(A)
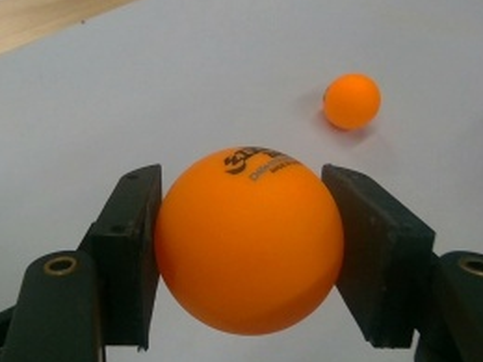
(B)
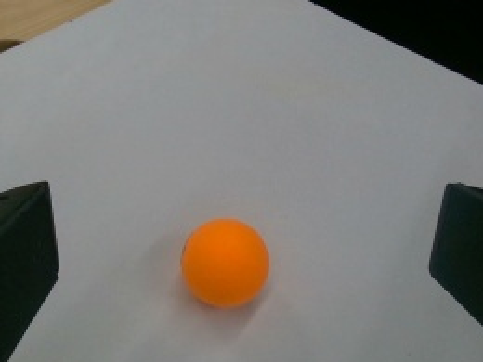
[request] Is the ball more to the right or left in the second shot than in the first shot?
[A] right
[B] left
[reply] [B] left
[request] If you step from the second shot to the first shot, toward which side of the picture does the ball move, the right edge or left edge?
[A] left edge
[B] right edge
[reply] [B] right edge
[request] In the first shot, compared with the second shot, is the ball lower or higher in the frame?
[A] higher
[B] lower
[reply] [A] higher
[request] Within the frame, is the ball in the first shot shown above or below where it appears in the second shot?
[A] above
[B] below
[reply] [A] above
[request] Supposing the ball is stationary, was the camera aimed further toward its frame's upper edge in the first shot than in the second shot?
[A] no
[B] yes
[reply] [A] no
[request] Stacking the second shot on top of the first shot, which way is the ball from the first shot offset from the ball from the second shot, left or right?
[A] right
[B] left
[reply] [A] right
